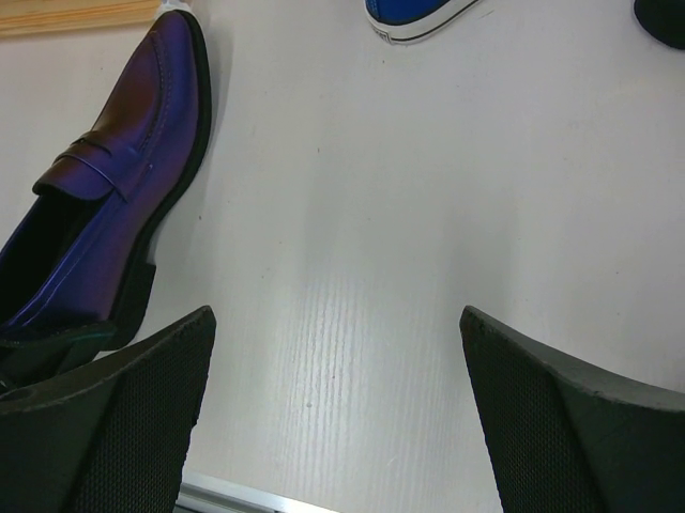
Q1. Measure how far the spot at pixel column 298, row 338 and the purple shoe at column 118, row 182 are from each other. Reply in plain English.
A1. They're about 17.7 centimeters apart.

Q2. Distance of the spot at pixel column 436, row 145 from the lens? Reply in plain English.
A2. Approximately 31.0 centimeters.

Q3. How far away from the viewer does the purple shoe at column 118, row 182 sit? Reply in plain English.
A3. Close to 30.6 centimeters.

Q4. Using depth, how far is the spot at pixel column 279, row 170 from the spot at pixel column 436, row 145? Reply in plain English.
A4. Straight line: 12.7 centimeters.

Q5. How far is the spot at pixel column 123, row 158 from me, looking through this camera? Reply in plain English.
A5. Approximately 31.0 centimeters.

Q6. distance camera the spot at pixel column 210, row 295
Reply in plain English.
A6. 34.8 centimeters.

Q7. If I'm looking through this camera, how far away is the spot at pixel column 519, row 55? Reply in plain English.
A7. The camera is 30.1 centimeters from the spot at pixel column 519, row 55.

